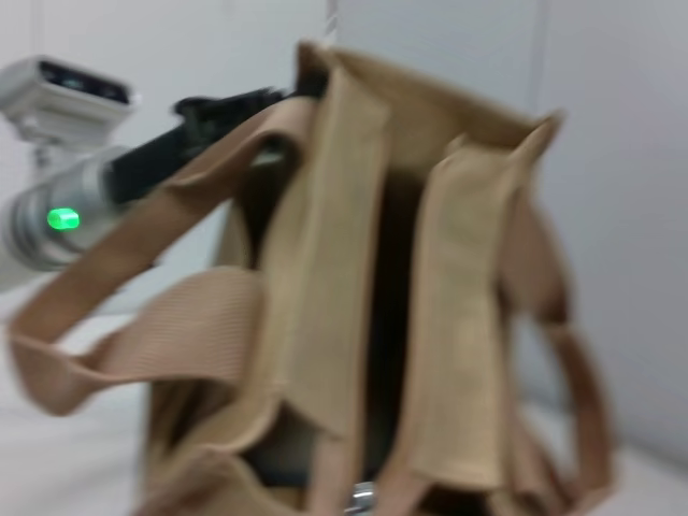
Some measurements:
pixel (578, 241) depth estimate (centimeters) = 69.4
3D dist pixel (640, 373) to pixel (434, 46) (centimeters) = 47.7
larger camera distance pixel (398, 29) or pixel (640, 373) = pixel (398, 29)
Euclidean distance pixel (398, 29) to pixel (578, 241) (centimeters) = 41.3
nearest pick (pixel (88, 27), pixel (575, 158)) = pixel (575, 158)
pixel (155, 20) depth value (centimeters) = 90.7
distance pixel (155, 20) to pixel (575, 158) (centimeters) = 59.4
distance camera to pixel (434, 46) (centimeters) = 85.6
